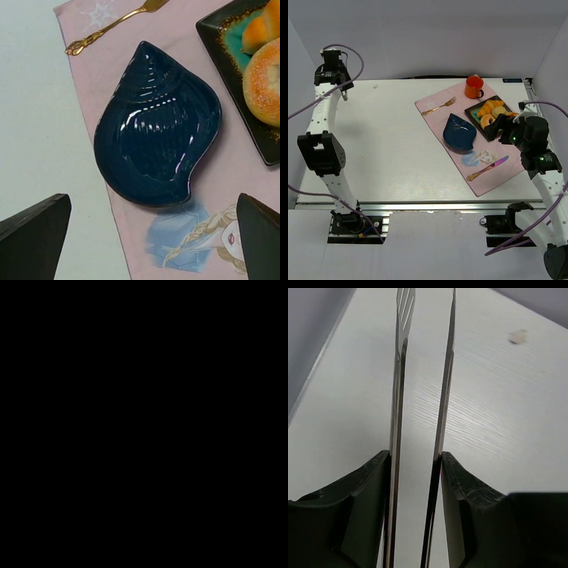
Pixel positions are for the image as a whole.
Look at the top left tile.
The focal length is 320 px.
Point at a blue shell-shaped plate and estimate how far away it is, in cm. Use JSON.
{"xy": [158, 125], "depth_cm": 38.1}
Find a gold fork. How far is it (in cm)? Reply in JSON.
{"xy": [121, 17], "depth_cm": 47.1}
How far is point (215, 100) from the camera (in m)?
0.358
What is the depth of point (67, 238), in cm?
41.9
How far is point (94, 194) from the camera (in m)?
0.421
